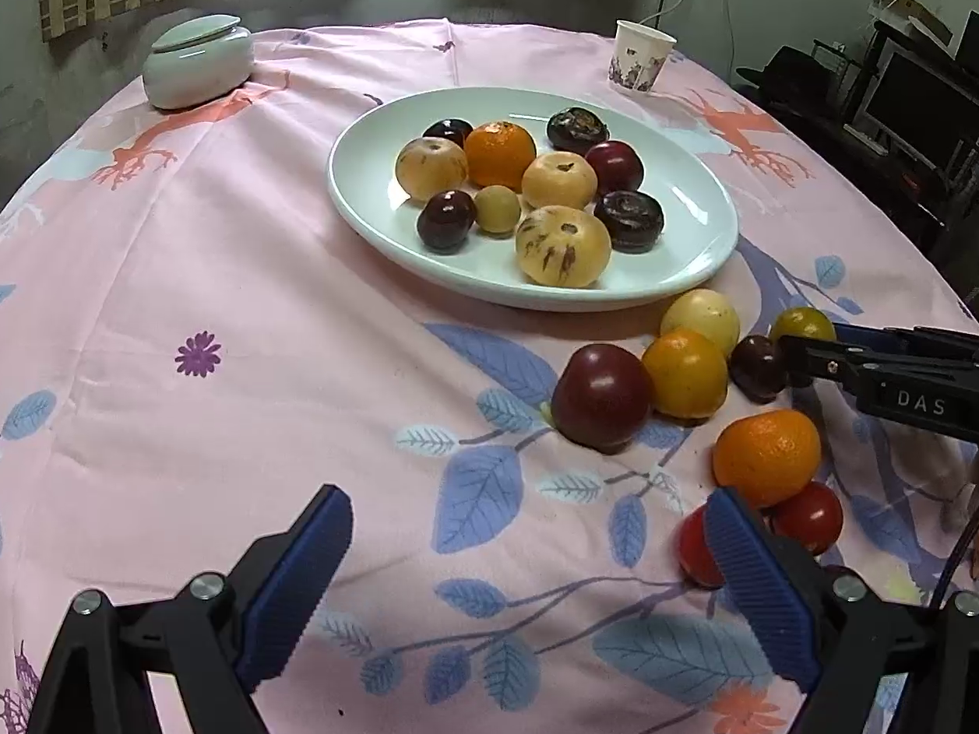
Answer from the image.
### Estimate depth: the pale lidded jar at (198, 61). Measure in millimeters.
337 millimeters

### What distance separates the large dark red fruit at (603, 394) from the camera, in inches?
6.7 inches

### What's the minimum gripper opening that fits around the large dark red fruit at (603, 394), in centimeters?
3.7 centimeters

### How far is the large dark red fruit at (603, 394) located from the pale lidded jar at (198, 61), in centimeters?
51.4 centimeters

